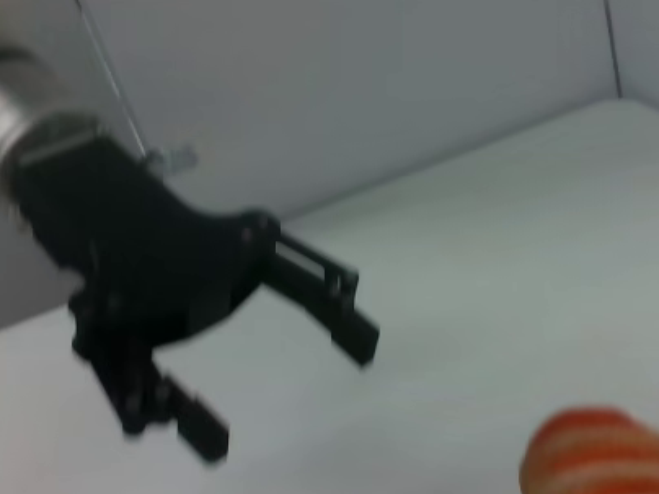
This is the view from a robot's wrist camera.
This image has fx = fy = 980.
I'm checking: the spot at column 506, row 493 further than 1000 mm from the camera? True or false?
False
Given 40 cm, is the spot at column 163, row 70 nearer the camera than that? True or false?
False
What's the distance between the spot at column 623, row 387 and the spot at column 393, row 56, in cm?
Around 38.0 cm
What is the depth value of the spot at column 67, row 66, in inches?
Around 29.0 in
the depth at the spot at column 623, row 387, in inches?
Around 19.8 in
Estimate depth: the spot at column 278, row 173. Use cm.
Around 81.0 cm
